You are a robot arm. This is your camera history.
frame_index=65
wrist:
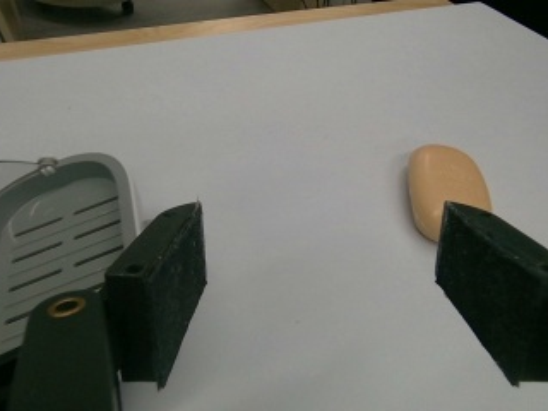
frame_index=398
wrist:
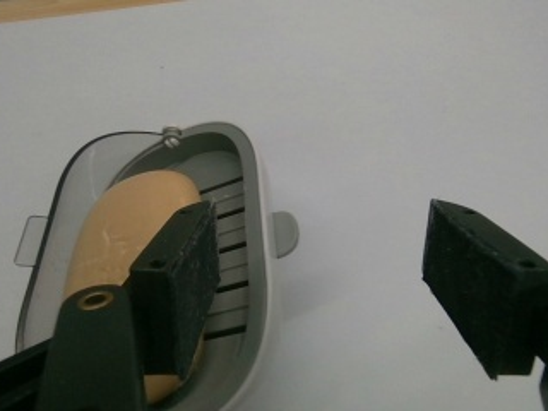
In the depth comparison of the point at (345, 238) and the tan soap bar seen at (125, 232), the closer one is the tan soap bar seen at (125, 232).
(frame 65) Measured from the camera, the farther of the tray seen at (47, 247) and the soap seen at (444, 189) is the soap.
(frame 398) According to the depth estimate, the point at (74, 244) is 15.1 cm from the camera.
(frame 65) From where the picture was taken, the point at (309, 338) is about 20.5 cm away.
